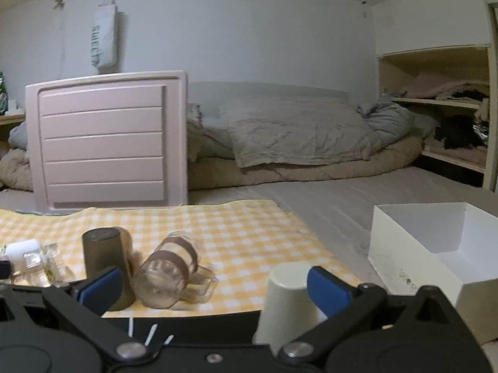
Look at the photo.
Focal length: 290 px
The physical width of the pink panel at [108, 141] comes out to 2.8 in.
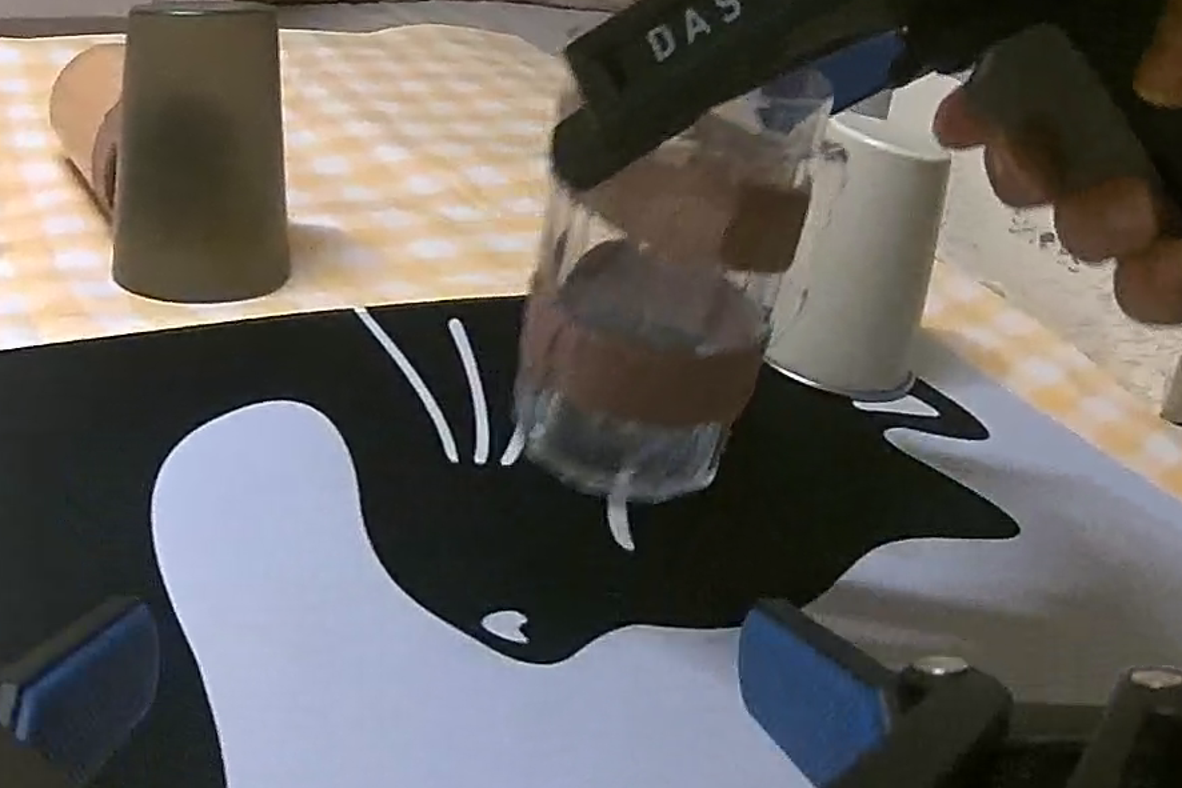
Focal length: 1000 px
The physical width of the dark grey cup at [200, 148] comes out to 2.7 in.
